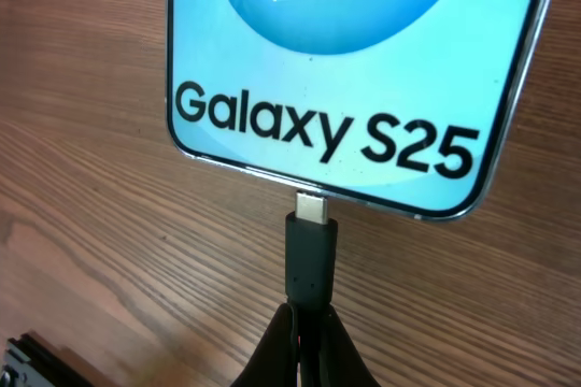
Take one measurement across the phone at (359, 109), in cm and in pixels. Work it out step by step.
Actual size ≈ 7.1 cm
Edges: (167, 109), (513, 109)
Apparent size = 513 − 167 = 346 px
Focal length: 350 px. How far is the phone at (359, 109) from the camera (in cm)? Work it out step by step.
Depth = focal length × actual size ÷ apparent size = 350 × 7.1 ÷ 346 = 7.2 cm
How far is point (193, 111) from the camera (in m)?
0.079
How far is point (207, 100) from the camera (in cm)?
7.7
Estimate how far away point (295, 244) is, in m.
0.086
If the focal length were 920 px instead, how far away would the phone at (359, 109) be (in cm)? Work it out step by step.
Depth = focal length × actual size ÷ apparent size = 920 × 7.1 ÷ 346 = 18.9 cm
